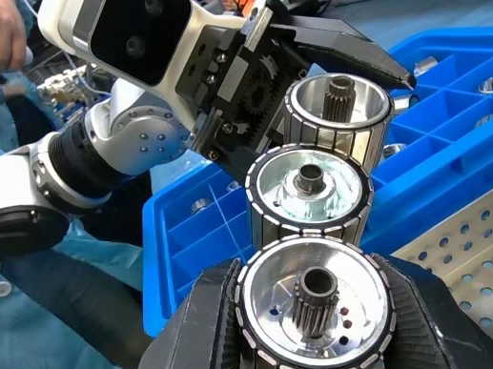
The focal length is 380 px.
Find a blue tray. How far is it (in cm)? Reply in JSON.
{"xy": [452, 162], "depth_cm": 22.4}
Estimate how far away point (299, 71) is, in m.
0.170
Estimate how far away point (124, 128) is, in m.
0.243
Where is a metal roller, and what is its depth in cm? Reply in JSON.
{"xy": [312, 359], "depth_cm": 7.7}
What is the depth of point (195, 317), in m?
0.075
